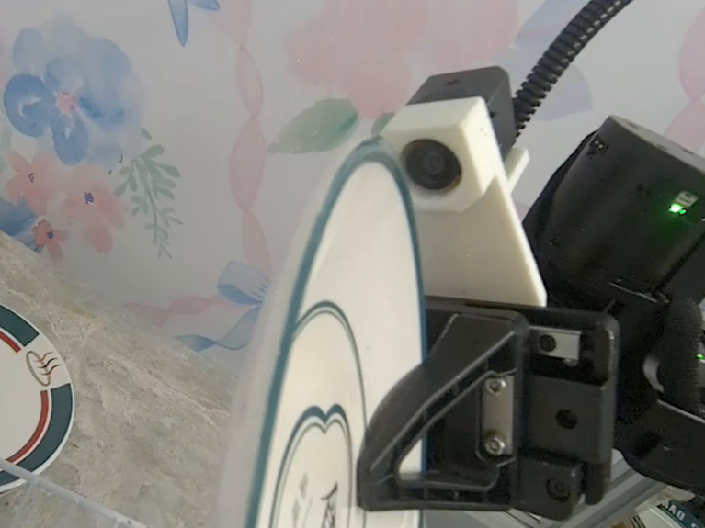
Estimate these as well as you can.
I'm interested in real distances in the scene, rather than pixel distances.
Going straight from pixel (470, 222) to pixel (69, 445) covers 38.0 cm.
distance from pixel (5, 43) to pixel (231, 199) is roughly 27.2 cm
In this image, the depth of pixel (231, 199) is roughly 64.1 cm.
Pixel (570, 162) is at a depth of 31.9 cm.
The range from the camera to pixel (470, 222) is 24.3 cm.
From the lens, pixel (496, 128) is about 23.8 cm away.
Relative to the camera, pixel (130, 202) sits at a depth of 63.6 cm.
